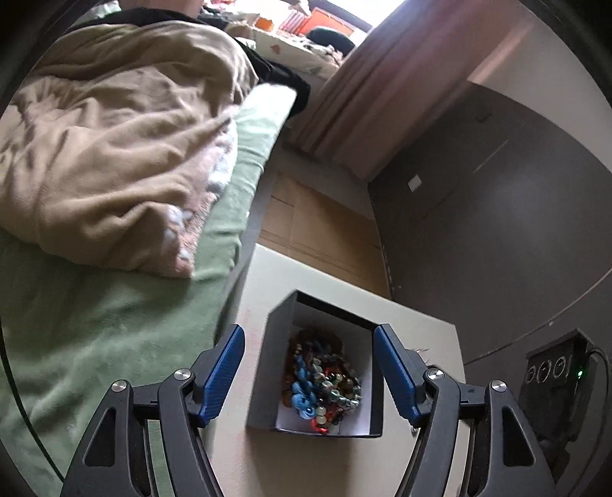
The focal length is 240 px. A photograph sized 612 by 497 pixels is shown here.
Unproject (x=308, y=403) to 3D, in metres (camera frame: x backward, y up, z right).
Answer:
(-0.167, -0.112, 0.001)

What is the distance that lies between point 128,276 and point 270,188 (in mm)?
988

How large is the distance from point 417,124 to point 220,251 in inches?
59.45

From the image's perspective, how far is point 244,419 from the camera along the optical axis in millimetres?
162

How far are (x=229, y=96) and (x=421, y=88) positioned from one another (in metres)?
1.280

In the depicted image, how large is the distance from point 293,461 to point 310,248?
87.9 cm

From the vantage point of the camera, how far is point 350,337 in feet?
0.779

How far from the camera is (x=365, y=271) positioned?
1109 millimetres

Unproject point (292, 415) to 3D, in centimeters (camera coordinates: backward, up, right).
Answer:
(-17.7, -13.2, -1.3)

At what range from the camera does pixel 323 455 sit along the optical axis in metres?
0.174

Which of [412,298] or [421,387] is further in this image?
[412,298]

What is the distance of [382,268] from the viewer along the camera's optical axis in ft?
3.931

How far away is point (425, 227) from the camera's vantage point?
3.423ft

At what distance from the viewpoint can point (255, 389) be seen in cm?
17.7

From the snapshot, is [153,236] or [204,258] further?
[204,258]

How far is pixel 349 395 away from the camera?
19.4 cm

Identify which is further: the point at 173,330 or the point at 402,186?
the point at 402,186
